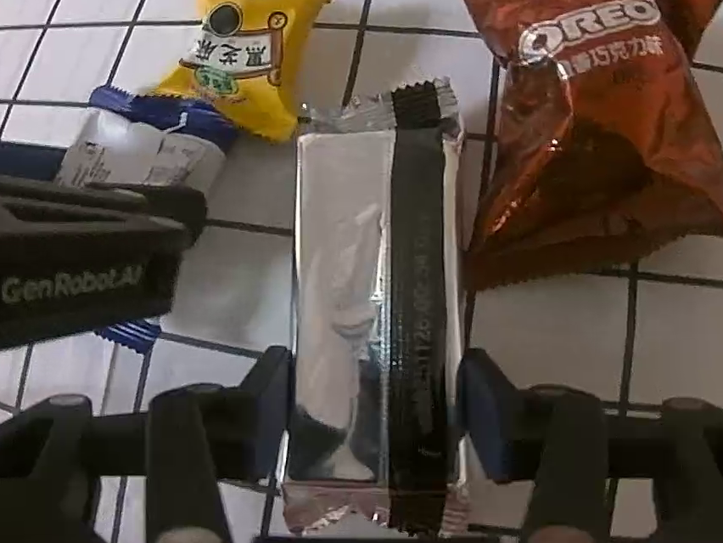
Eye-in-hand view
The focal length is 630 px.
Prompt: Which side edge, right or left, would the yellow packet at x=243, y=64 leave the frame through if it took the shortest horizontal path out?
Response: Left

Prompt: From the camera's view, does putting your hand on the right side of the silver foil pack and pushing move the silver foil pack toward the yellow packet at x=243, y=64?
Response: Yes

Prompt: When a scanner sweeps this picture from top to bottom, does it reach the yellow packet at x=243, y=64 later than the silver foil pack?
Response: No

